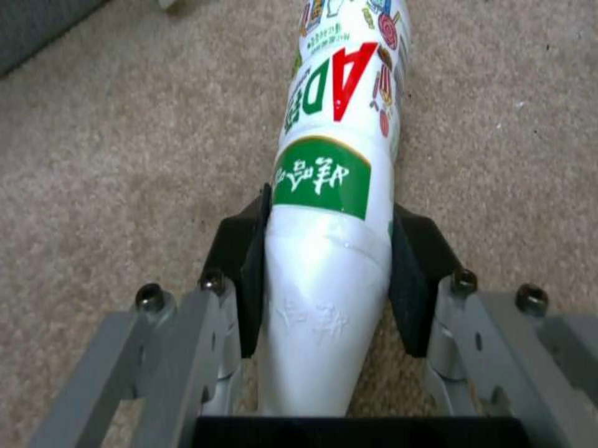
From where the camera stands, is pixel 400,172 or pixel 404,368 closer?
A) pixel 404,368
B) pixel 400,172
A) pixel 404,368
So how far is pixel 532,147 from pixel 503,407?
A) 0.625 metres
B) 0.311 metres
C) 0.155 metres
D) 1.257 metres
C) 0.155 metres
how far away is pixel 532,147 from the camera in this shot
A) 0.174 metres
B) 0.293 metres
A) 0.174 metres
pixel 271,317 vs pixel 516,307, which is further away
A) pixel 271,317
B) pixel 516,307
A) pixel 271,317
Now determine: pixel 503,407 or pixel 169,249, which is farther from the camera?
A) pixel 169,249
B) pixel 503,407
A) pixel 169,249
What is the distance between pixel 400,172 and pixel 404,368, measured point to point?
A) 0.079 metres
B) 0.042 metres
A) 0.079 metres
